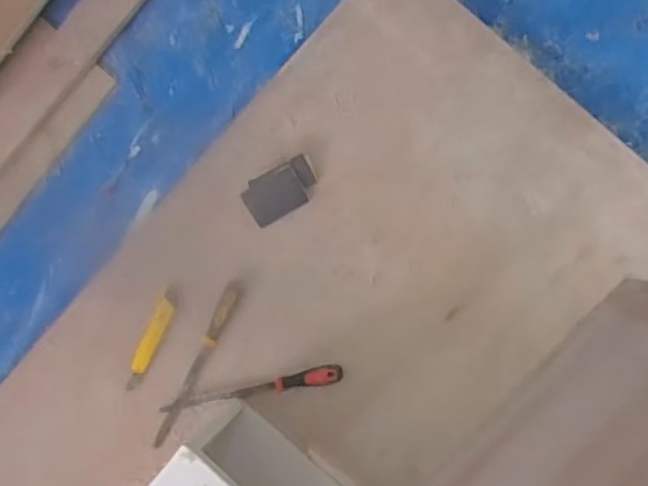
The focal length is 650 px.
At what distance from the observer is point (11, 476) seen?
1097 mm

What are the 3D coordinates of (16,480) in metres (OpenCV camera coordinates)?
(-0.517, 0.401, 1.098)

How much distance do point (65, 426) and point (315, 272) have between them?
0.488 m

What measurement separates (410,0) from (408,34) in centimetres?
5.2

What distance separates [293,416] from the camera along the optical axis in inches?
41.12

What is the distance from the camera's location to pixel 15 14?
1.095m

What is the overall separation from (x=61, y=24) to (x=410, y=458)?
924 mm

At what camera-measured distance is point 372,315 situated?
40.48 inches

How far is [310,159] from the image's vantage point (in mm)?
1039

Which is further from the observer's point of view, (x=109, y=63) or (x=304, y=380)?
(x=109, y=63)

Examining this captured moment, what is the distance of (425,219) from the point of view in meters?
1.041

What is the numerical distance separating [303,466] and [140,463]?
0.872 feet

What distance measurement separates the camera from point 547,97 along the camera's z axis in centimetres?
100.4

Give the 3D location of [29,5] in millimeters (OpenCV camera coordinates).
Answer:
(-495, -400, 1096)

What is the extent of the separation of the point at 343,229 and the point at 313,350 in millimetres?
199

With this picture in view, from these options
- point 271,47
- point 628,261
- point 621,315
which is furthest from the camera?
point 271,47

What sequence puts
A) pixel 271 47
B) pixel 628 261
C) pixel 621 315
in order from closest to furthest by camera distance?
pixel 621 315
pixel 628 261
pixel 271 47

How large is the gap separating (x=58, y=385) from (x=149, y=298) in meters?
0.210

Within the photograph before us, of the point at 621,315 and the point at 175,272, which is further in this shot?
the point at 175,272

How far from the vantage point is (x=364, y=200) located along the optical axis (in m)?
1.044

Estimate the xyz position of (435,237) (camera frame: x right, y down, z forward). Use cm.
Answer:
(17.9, -0.8, 103.8)

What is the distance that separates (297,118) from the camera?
40.99 inches

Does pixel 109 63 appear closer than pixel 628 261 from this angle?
No
